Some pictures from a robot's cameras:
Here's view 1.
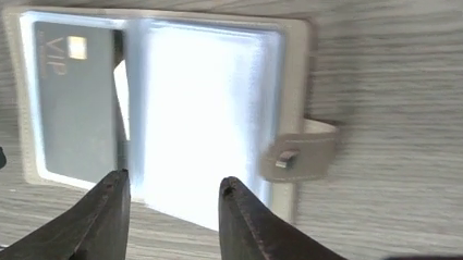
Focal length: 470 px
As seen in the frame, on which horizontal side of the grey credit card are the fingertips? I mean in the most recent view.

right

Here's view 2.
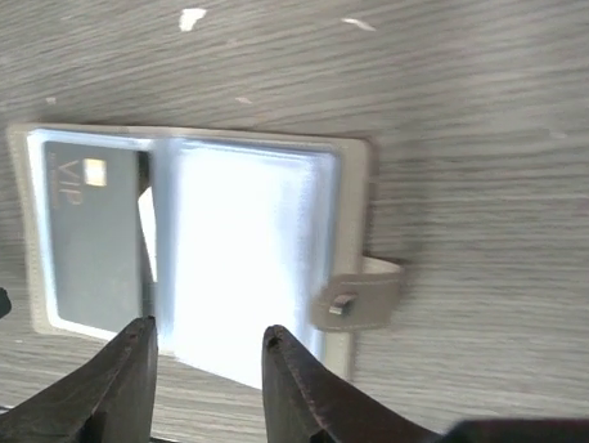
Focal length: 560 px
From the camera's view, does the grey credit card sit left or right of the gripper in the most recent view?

left

